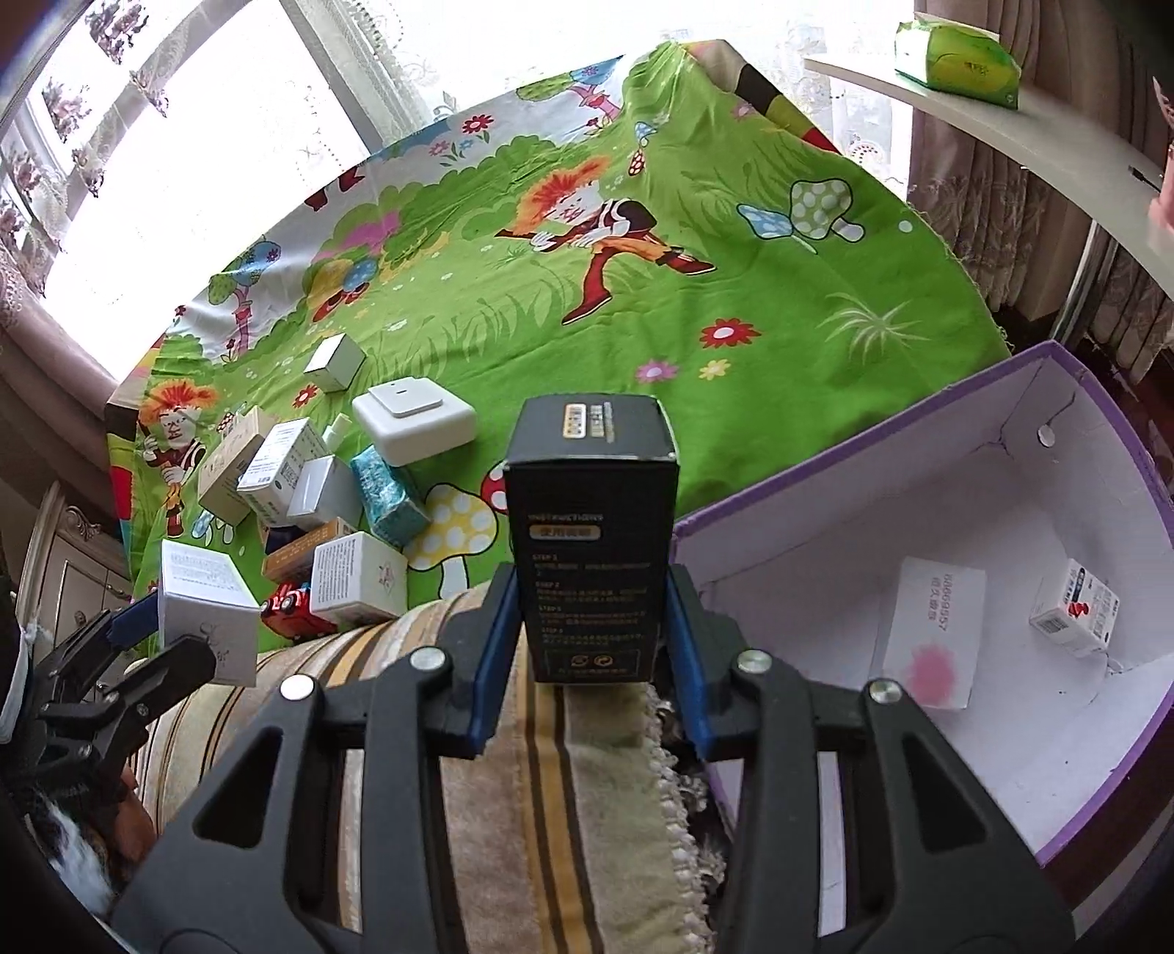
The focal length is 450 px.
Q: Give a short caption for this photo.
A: A gripper holds up a small carton in front of a cartoon-printed cloth scattered with small items.
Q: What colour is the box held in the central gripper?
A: Black
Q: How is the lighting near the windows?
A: The windows are very bright and overexposed.
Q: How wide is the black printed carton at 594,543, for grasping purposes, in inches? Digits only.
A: 1.4
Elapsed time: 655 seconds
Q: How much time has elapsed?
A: 655 seconds
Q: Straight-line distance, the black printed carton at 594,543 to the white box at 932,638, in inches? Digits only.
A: 9.1
